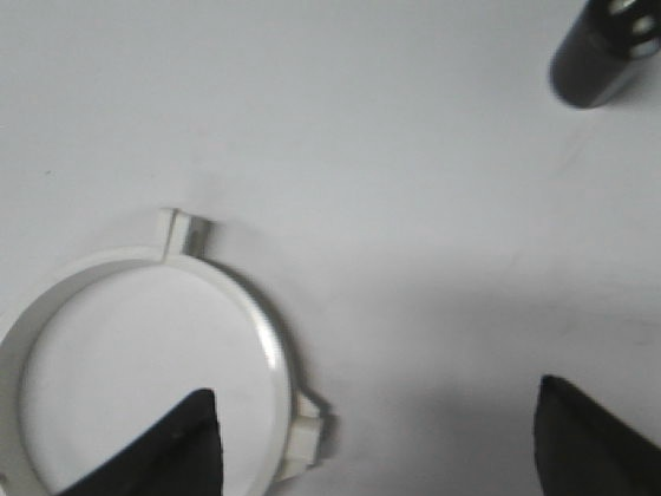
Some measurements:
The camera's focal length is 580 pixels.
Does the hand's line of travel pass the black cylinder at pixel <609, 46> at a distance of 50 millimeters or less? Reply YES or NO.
NO
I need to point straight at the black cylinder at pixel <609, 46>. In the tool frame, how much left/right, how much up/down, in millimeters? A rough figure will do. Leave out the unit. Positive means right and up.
(72, 72)
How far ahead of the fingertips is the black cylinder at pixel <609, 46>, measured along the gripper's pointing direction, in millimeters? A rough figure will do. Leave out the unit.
104
